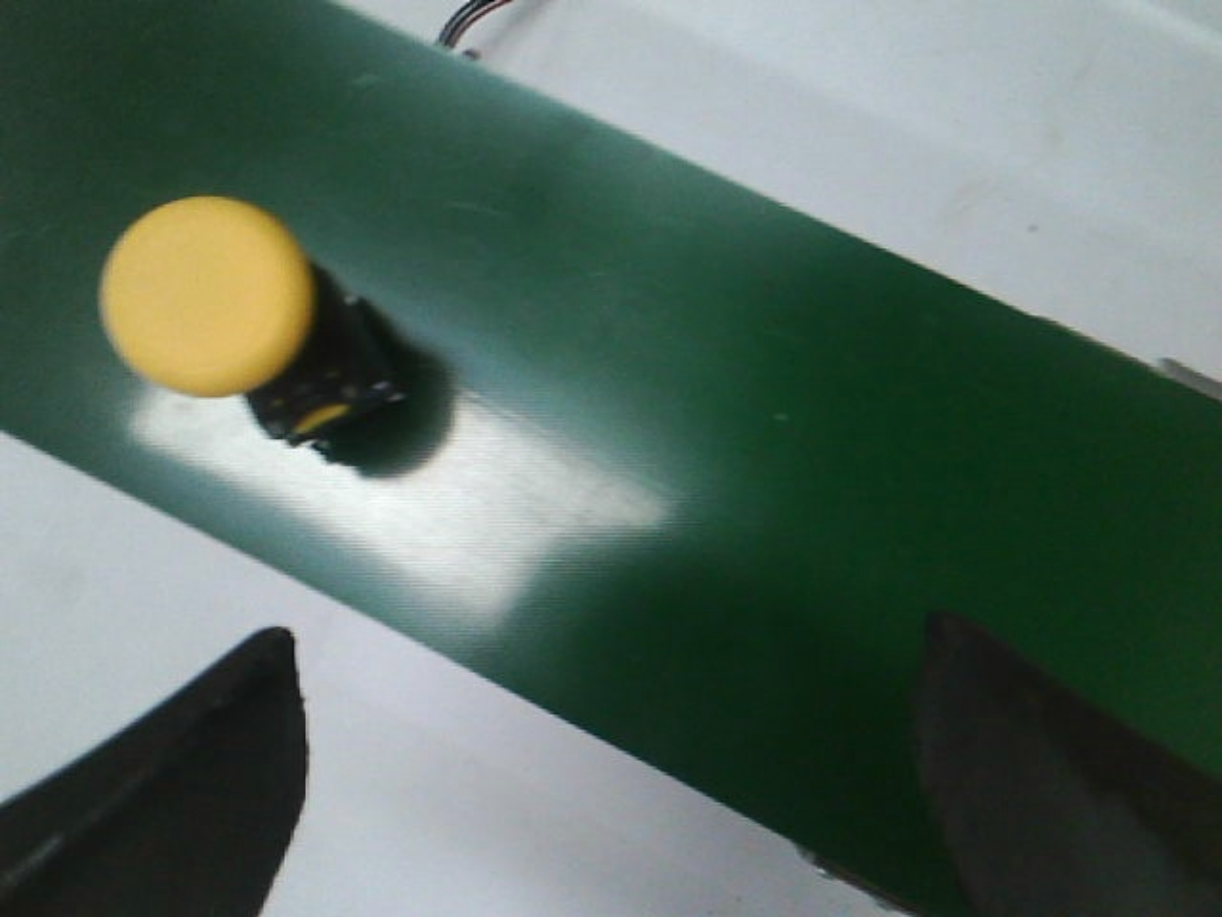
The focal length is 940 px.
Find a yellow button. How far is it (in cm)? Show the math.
Location: (205, 277)
Edge pixels: (100, 296), (312, 296)
Size in pixels = 312 - 100 = 212 px
True size ~ 3.3 cm
Depth = focal length * true size / size in pixels = 940 * 3.3 / 212 = 14.6 cm
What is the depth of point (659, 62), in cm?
32.7
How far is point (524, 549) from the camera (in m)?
0.240
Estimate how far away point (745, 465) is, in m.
0.242
